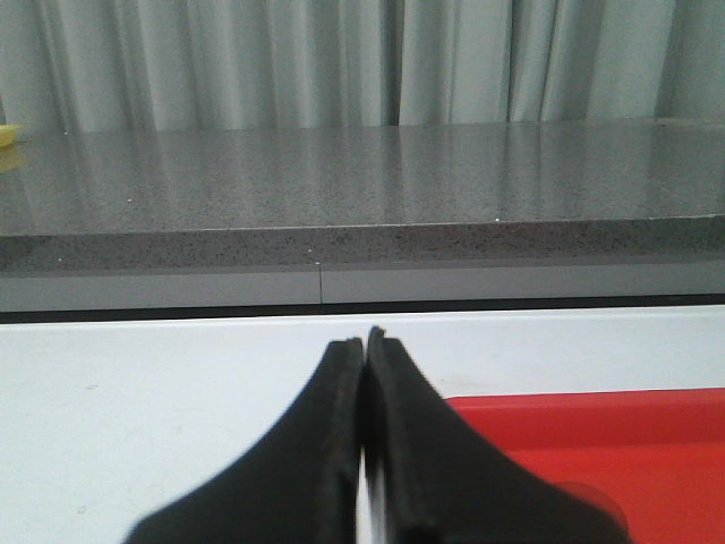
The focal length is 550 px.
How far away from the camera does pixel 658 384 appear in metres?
0.45

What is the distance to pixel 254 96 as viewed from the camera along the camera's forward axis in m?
1.12

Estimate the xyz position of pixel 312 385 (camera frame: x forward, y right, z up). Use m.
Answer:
(0.099, -0.009, -0.025)

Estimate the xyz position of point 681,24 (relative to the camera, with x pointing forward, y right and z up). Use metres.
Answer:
(1.102, 0.626, 0.438)

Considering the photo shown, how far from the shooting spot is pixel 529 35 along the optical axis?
3.467 ft

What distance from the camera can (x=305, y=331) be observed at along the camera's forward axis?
54.9 cm

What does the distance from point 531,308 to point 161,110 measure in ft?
2.76

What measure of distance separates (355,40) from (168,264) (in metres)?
0.70

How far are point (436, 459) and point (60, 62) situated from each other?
1233mm

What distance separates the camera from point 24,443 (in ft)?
1.34

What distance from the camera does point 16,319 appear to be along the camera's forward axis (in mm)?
582

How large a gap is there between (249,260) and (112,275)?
0.14 meters

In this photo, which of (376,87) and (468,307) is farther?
(376,87)

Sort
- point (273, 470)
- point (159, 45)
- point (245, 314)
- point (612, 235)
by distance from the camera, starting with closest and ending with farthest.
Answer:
point (273, 470)
point (612, 235)
point (245, 314)
point (159, 45)

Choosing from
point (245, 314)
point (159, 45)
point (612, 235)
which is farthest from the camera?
point (159, 45)

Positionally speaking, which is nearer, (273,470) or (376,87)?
(273,470)

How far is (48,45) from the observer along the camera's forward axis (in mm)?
1080

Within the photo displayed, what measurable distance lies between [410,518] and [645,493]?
1.157 ft

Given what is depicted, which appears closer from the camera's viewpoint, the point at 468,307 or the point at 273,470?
the point at 273,470

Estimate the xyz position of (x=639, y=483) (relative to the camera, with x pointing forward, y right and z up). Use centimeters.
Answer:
(35.3, 17.4, -14.9)

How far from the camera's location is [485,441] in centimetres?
7.8

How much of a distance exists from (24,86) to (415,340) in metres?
0.98

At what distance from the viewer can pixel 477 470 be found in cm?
7.0
